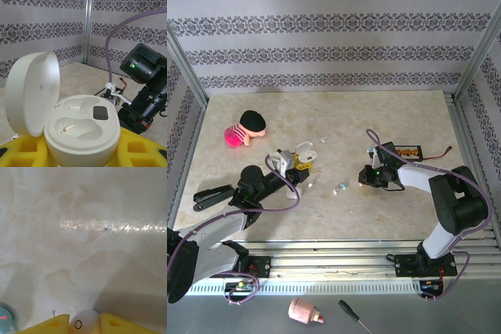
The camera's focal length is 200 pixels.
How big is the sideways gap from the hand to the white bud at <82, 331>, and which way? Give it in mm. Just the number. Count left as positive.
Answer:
+1
